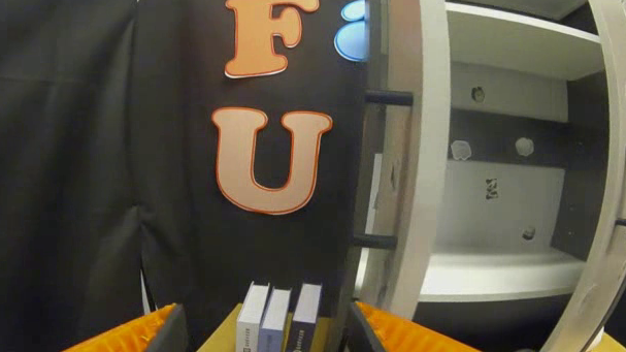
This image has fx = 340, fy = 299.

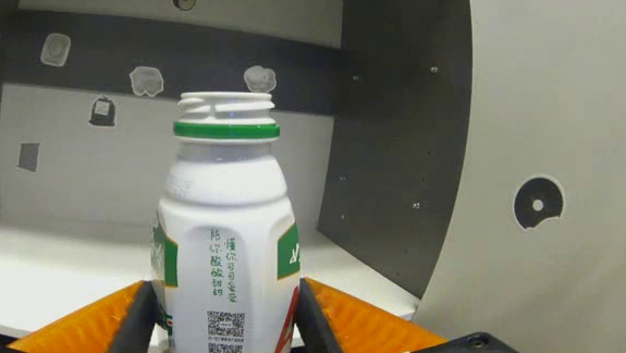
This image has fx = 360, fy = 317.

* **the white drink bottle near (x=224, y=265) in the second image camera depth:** 110 mm.
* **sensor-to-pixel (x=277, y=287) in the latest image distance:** 122 mm.
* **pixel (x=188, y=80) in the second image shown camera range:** 422 mm.
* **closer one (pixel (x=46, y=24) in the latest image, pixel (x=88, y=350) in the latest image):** Pixel (x=88, y=350) in the latest image.
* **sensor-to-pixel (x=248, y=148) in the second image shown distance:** 113 mm.
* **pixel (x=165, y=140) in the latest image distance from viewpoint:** 428 mm.
